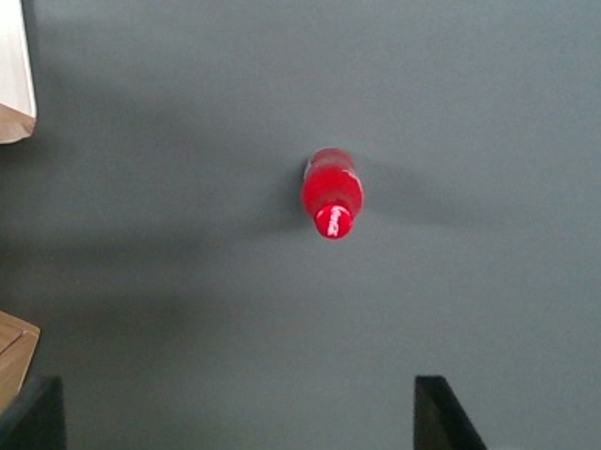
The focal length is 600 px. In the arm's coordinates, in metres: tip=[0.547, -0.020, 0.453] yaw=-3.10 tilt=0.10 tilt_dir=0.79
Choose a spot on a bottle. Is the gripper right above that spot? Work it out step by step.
Bottle: pixel (332, 189)
Where the gripper would land: (294, 146)
Error right in the image ~ 0.035 m
Error up in the image ~ -0.013 m
Image right, in the arm's axes = (cos(yaw), sin(yaw)) = (cos(-3.10), sin(-3.10)) = (-0.999, -0.042)
Image up, in the arm's axes = (-sin(yaw), cos(yaw)) = (0.042, -0.999)
Move = error right * image right + error up * image up = 0.035 * (-0.999, -0.042) + (-0.013) * (0.042, -0.999) = (-0.036, 0.012) m
Goal = tip + move = (0.547, -0.020) + (-0.036, 0.012) = (0.511, -0.008) m
Distance to move = sqrt((-0.036)**2 + 0.012**2) = 0.038 m
Lined up (within 0.02 m)? 0.038 >= 0.02, so no
